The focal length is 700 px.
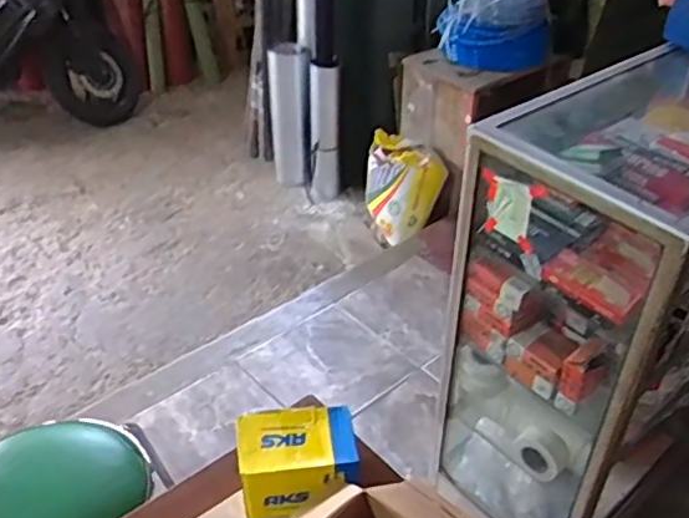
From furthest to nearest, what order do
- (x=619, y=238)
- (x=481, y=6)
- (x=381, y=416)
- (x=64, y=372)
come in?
1. (x=481, y=6)
2. (x=64, y=372)
3. (x=381, y=416)
4. (x=619, y=238)

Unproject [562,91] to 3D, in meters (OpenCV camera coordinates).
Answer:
(0.419, -0.321, 1.321)

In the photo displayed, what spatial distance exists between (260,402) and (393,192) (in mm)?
1121

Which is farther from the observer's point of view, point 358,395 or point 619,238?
point 358,395

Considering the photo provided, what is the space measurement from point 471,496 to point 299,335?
85.4 cm

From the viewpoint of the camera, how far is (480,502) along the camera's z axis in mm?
1566

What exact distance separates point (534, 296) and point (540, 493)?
0.49 meters

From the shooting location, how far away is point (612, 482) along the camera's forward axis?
1705mm

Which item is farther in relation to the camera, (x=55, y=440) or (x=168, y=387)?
(x=168, y=387)

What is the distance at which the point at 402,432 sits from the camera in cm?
195.8

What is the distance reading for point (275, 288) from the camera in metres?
2.74

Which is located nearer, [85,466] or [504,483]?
[85,466]

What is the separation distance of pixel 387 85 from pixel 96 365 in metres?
1.54

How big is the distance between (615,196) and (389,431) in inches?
46.70

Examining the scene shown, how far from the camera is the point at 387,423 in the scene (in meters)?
1.99

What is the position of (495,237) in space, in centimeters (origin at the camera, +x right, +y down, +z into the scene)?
(26.1, -3.8, 118.7)

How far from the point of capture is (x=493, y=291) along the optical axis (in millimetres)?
1256

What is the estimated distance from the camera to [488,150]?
43.77 inches

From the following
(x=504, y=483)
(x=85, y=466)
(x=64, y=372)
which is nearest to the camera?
(x=85, y=466)

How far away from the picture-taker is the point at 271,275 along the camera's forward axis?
275.3 cm

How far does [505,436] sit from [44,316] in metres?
1.87

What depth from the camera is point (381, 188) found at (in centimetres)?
290.4

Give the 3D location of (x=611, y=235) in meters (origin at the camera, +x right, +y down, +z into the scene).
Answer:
(0.468, -0.041, 1.186)
